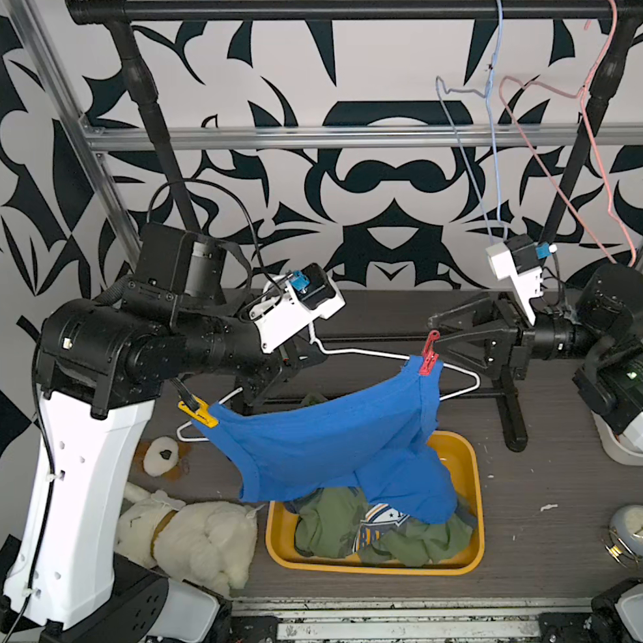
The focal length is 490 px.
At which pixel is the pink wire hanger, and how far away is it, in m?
(583, 221), 1.153 m
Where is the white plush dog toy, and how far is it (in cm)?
(211, 545), 74.1 cm
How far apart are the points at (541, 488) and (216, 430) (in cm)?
62.4
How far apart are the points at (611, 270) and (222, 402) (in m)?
0.446
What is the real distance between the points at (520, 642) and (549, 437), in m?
0.361
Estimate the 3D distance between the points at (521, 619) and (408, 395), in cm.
46.4
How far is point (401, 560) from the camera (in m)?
0.795
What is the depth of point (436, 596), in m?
0.805
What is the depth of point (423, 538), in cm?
77.7
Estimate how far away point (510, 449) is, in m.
0.968
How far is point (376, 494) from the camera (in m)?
0.770
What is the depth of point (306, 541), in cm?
79.4
